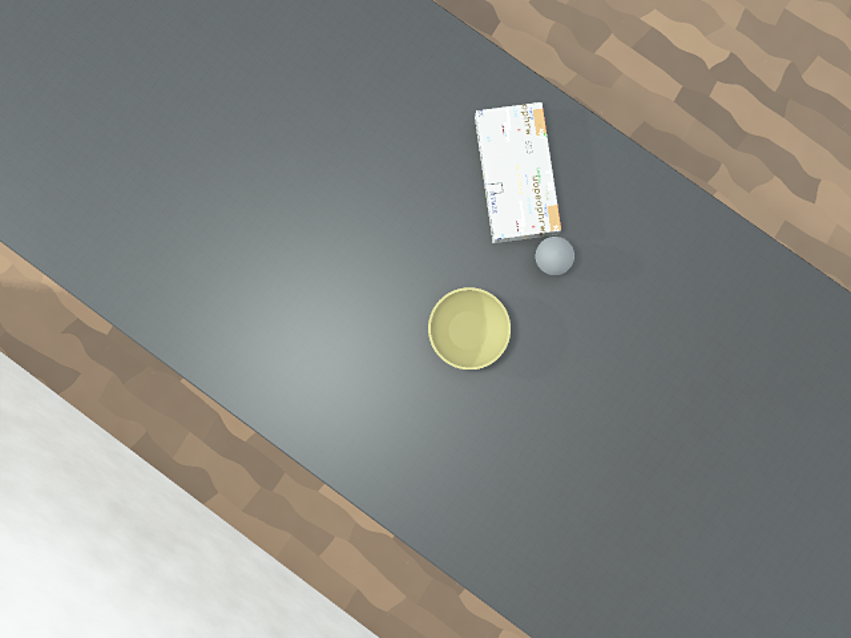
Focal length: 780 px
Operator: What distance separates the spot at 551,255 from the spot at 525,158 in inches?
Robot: 4.6
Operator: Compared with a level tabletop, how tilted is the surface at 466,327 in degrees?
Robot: 0
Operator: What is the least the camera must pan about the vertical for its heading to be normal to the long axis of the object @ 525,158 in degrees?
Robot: 82
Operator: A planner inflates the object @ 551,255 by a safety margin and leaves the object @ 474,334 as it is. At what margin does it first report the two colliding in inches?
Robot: 2.3
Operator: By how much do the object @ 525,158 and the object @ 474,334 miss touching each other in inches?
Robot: 2.3
